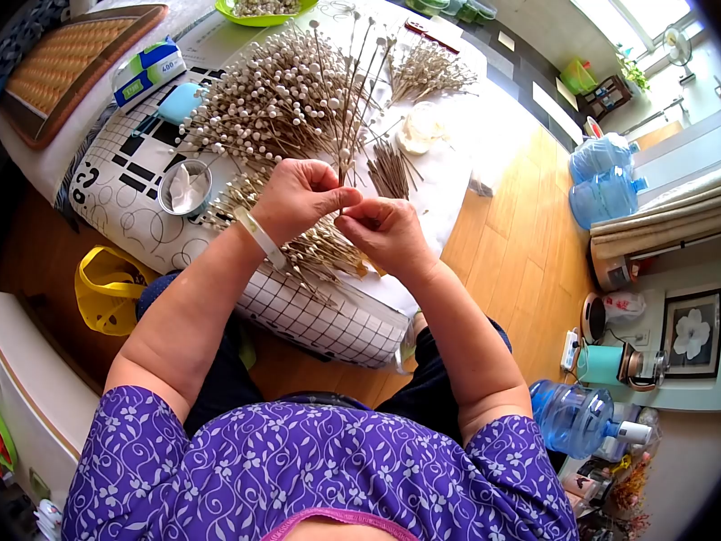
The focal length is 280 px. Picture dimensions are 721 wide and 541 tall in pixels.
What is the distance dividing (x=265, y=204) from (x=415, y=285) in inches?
6.71

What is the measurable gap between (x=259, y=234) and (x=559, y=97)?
248.1cm

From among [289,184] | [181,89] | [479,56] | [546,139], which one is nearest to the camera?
[289,184]

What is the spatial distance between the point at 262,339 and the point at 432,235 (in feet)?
1.715

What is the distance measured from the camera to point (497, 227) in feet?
3.174

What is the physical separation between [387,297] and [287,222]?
0.201 meters

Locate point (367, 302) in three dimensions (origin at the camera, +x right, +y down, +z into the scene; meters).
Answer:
(0.010, 0.044, 0.386)

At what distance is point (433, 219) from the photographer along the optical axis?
0.435 metres

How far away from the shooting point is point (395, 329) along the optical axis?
0.399 m

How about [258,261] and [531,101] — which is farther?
[531,101]

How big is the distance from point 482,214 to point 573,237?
2.270 feet

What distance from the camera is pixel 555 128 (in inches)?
51.05

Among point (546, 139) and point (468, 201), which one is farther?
point (546, 139)

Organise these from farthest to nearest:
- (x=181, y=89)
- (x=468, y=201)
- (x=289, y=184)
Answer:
(x=468, y=201)
(x=181, y=89)
(x=289, y=184)

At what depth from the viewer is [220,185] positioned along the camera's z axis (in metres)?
0.348

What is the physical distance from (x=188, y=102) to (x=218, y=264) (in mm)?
324

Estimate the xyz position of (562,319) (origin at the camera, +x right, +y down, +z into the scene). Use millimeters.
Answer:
(944, 229, 1025)

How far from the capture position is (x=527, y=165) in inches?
42.78

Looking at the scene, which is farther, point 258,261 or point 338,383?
point 338,383

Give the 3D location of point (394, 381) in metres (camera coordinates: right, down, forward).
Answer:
(0.105, 0.336, 0.791)

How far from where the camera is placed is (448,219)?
17.55 inches

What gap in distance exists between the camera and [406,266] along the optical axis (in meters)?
0.278

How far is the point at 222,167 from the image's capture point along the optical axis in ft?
1.144
